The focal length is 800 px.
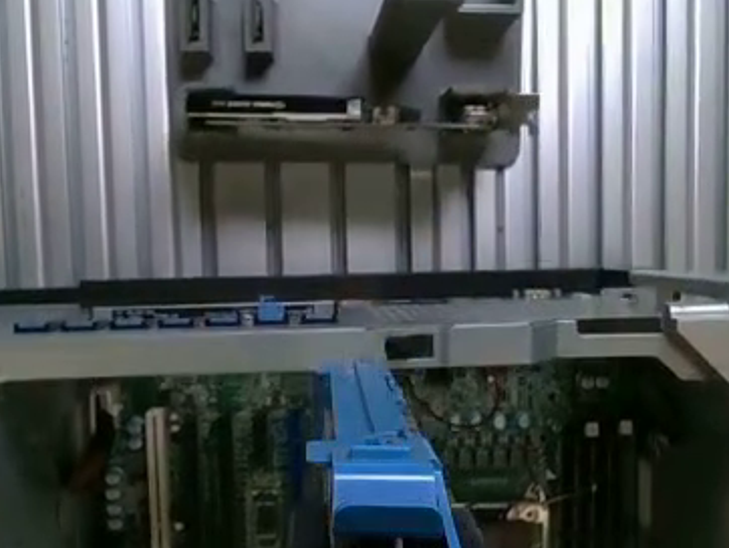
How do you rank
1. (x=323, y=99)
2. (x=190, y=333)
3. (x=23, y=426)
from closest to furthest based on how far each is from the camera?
(x=190, y=333) < (x=23, y=426) < (x=323, y=99)

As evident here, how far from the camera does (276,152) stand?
47.9 cm

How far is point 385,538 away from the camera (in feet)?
0.391

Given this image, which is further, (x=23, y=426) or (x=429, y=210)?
(x=429, y=210)

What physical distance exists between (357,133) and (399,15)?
119mm

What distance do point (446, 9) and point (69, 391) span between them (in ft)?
0.918

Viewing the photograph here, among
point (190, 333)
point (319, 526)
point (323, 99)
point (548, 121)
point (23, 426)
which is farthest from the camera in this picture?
point (548, 121)

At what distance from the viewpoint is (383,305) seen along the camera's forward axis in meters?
0.441

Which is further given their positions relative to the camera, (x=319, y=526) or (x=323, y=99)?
(x=323, y=99)

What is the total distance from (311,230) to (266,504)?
169 millimetres

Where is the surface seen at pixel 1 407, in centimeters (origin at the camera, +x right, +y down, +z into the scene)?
(-15.6, 5.7, 32.9)

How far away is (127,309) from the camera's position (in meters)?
0.462

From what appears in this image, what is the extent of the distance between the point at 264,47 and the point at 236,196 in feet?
0.291

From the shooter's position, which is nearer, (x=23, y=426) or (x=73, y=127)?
(x=23, y=426)

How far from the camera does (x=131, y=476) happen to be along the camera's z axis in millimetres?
460

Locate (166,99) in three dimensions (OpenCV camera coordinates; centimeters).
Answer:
(-11.9, -10.4, 47.4)

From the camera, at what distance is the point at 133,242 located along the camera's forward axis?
18.68 inches

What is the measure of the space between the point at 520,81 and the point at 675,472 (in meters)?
0.244

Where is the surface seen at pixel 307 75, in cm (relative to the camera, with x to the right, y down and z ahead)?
(-3.4, -11.6, 47.0)

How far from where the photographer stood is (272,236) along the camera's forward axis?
48.4cm

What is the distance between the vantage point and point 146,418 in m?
0.460

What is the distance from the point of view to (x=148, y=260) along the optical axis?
0.475m

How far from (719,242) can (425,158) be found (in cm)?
19.4
